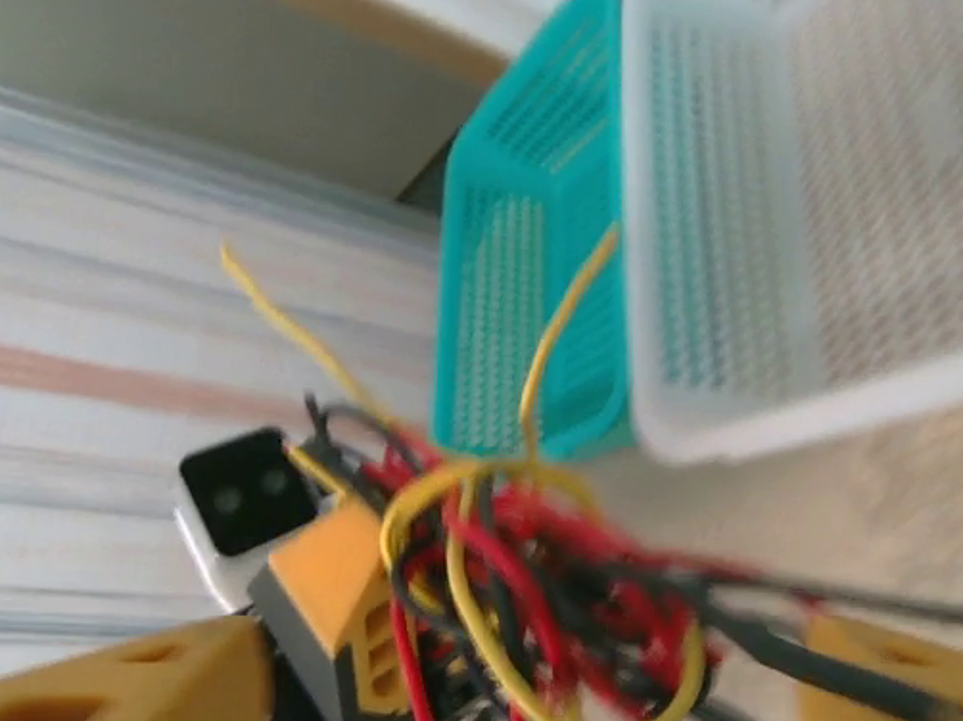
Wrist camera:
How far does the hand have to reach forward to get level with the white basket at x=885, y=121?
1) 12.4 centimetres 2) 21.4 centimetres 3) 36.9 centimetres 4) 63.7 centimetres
3)
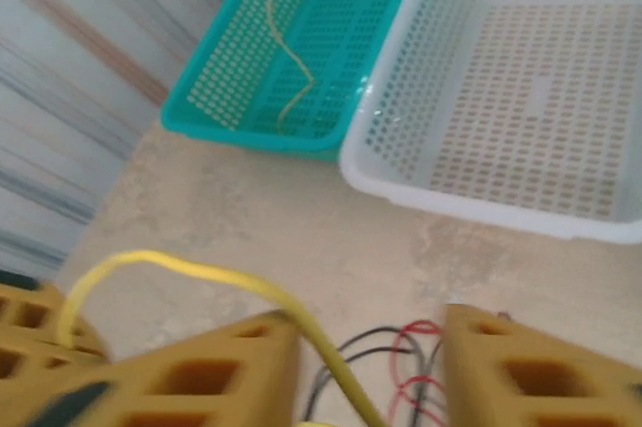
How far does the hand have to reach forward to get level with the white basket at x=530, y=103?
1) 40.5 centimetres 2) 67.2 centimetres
1)
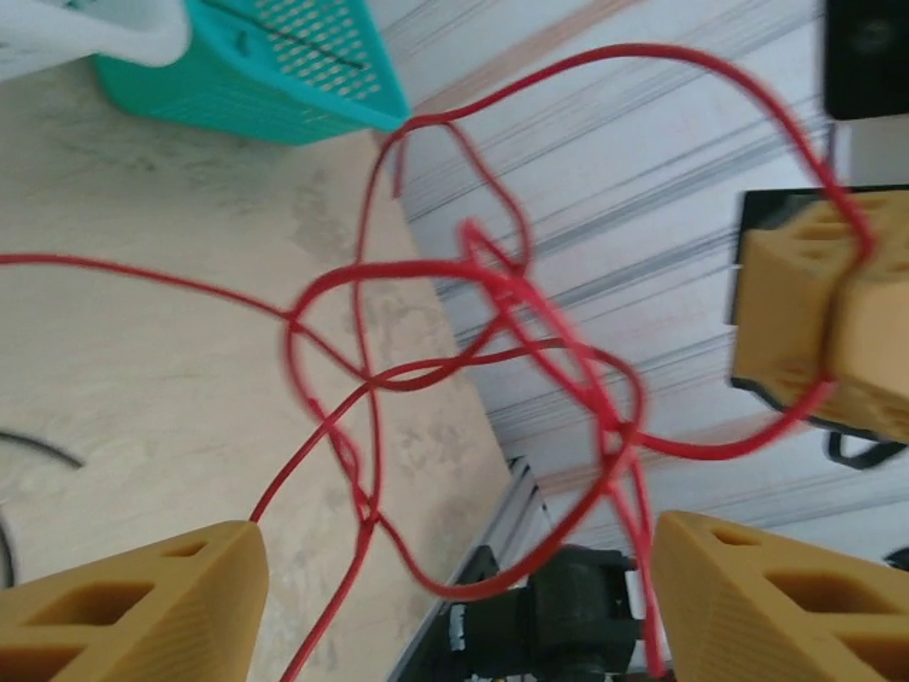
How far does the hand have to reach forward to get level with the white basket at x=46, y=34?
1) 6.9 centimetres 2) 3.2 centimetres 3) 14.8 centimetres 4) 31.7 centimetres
3)
